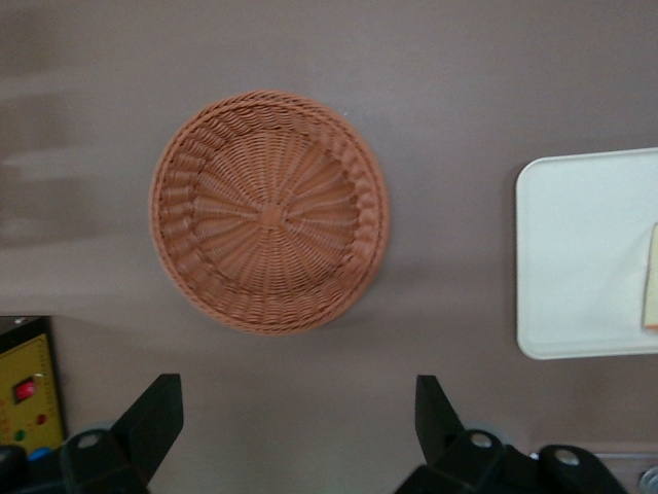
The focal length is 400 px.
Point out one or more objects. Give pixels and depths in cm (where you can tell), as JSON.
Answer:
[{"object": "tray", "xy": [581, 258], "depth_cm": 51.6}, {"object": "sandwich", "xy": [653, 279]}, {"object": "empty basket", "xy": [269, 211], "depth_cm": 52.2}]

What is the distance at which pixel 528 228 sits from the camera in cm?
51.4

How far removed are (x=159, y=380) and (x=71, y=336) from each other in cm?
55.7

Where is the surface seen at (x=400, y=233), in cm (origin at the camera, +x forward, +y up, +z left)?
(52.7, 2.5, -9.1)

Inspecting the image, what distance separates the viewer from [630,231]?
0.506 metres

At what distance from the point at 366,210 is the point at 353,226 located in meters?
0.032

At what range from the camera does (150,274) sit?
22.07 inches

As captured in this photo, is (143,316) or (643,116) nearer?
(643,116)

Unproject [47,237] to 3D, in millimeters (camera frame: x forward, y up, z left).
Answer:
(562, 22, 403)

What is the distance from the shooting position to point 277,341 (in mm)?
565

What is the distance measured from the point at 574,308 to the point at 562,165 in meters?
0.189

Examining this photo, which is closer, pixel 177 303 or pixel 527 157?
pixel 527 157

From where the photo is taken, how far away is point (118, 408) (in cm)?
60.1

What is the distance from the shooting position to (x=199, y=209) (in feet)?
1.730

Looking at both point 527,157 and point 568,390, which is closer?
point 527,157

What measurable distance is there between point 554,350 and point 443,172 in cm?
28.6

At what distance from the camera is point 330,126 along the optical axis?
45.5 centimetres

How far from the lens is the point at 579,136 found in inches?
19.38
